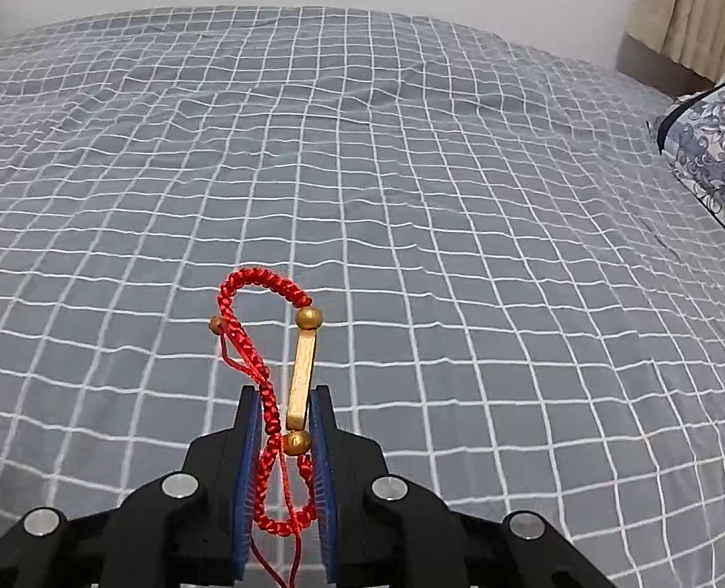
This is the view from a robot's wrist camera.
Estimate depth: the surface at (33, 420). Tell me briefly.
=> Depth: 23.9 centimeters.
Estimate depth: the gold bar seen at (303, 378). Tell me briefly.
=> Depth: 12.7 centimeters.
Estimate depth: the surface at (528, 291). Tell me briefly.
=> Depth: 42.0 centimeters.
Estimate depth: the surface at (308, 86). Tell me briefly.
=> Depth: 69.1 centimeters.
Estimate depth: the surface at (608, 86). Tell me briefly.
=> Depth: 85.8 centimeters.
